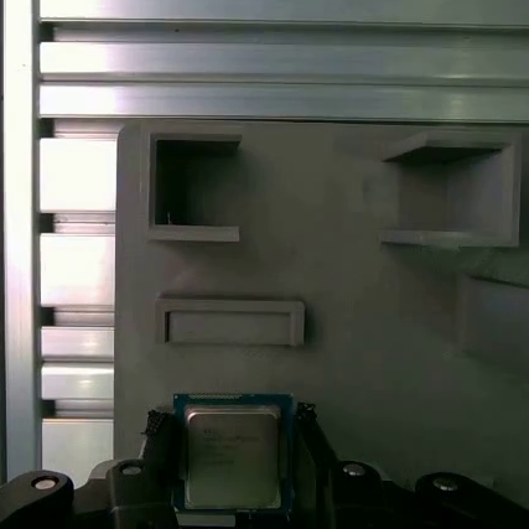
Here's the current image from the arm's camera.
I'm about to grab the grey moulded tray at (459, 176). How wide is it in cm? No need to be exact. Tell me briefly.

5 cm or so.

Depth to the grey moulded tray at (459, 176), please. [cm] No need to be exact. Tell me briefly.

It's about 19 cm away.

